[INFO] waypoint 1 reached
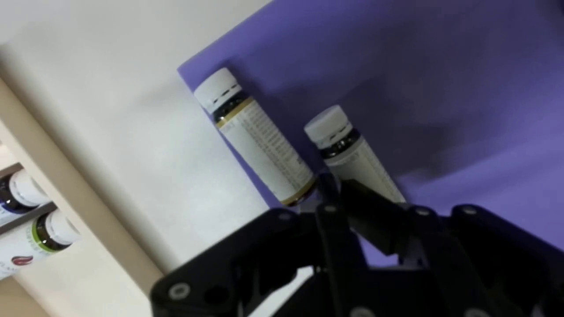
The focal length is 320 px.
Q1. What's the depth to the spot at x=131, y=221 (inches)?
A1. Depth: 7.9 inches.

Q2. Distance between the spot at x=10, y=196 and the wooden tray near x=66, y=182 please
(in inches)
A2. approx 1.0 inches

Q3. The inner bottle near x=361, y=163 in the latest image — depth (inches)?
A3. Depth: 6.3 inches.

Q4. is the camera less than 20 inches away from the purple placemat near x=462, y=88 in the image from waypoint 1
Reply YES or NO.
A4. YES

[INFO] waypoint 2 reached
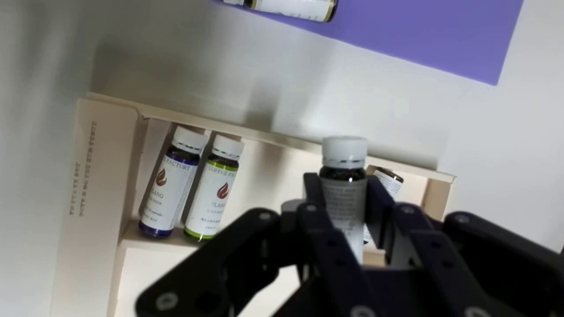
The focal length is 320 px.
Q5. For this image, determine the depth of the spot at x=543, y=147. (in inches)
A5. Estimated at 12.4 inches.

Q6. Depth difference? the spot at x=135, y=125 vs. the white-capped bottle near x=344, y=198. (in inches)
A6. Looks like 2.0 inches.

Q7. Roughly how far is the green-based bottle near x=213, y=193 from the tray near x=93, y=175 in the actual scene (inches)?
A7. About 3.0 inches, straight-line.

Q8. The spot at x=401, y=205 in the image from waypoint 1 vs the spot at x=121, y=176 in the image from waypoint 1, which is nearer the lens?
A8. That's the spot at x=401, y=205 in the image from waypoint 1.

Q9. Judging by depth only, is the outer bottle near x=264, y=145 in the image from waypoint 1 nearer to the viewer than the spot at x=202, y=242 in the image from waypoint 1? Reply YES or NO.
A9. YES

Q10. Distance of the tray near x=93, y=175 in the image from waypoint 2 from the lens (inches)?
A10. Roughly 8.0 inches from the viewpoint.

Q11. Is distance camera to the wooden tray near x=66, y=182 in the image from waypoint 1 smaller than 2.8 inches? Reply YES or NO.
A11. NO

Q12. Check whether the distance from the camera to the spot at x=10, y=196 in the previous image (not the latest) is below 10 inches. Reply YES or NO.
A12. YES

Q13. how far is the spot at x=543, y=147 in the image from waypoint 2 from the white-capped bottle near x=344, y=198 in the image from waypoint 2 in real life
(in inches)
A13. It comes to 11.0 inches.

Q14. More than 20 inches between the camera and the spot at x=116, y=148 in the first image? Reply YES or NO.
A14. NO

